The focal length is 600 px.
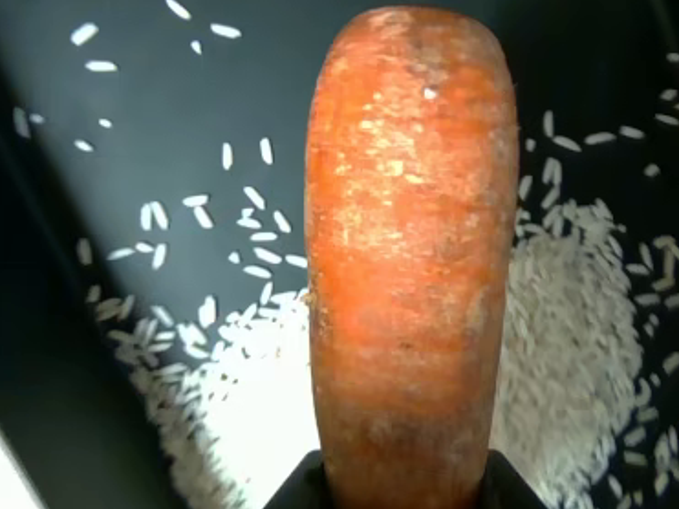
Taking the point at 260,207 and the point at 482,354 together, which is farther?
the point at 260,207

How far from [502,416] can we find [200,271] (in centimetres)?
9.0

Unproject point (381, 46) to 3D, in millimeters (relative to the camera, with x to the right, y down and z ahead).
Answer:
(5, -24, 69)

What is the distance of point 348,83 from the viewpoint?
6.9 centimetres

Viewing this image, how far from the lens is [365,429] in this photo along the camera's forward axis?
0.238 feet

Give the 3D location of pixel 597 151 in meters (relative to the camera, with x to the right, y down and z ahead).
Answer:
(0.068, -0.027, 0.151)

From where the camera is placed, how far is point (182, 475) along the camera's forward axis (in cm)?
16.3

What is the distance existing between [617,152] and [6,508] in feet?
0.63

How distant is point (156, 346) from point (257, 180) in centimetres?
5.1

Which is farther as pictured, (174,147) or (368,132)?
(174,147)

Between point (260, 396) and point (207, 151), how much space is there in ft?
0.21

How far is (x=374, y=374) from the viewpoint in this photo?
7.1cm

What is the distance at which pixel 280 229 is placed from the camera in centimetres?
15.5

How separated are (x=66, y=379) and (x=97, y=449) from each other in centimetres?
1.8

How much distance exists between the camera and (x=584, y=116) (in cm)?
15.0

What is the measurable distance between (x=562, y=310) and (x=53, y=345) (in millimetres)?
128

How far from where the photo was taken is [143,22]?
15.1 cm

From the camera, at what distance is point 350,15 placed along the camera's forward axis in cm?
14.9

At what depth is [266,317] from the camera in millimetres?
158

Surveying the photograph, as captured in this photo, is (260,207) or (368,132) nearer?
(368,132)

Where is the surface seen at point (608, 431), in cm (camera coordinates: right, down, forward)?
(7.6, 5.0, 15.9)
